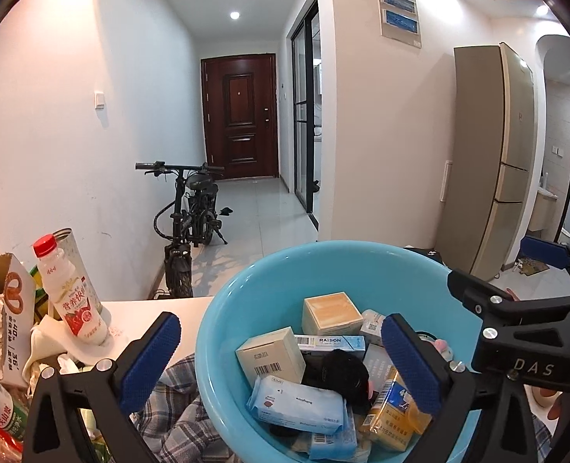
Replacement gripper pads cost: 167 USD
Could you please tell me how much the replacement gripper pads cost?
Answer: They cost 167 USD.
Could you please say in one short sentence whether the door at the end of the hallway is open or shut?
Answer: The door at the end of the hallway is shut.
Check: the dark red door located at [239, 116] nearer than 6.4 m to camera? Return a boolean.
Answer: True
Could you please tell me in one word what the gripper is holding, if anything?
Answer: Nothing
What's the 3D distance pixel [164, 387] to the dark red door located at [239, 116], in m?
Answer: 3.85 m.
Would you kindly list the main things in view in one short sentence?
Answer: I can see a basin of small boxes and packets, a bottle with a red cap, a folding bike or scooter, a tall fridge and a door.
